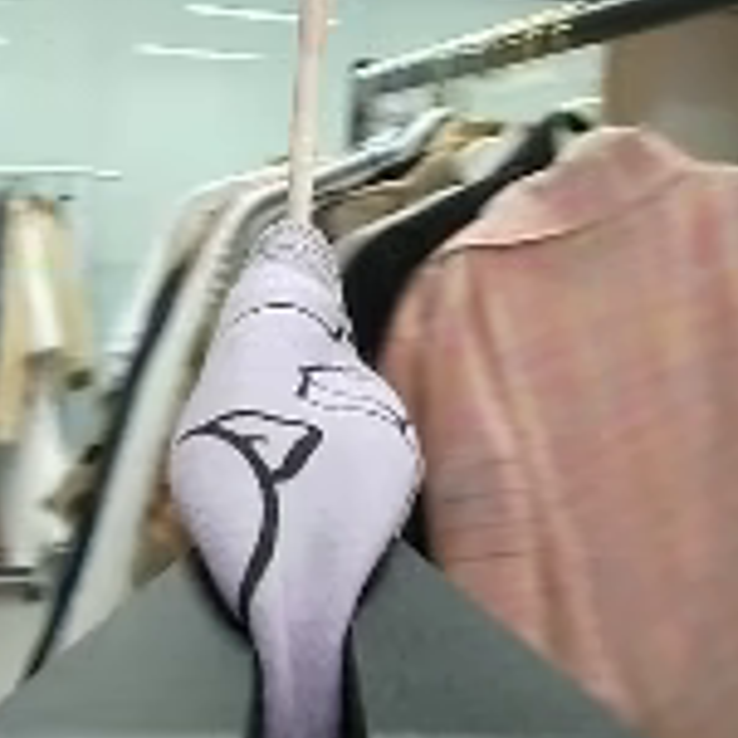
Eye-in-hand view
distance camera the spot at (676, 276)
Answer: Its depth is about 79.3 cm.
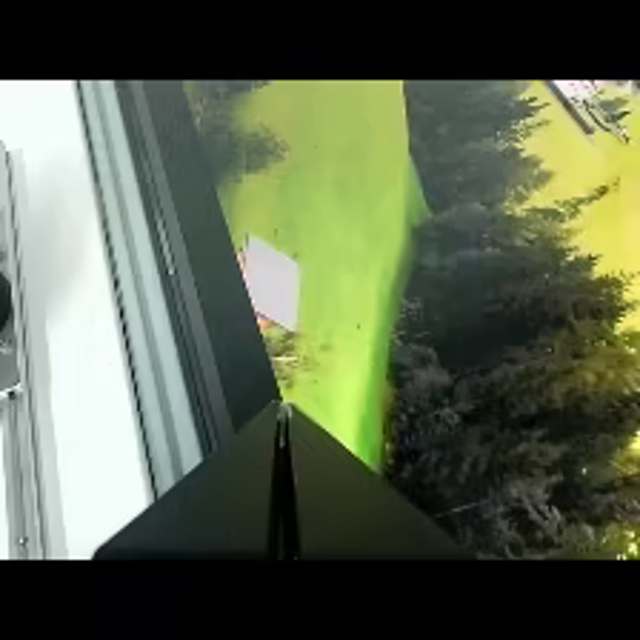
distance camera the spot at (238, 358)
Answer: Its depth is about 53.7 cm.
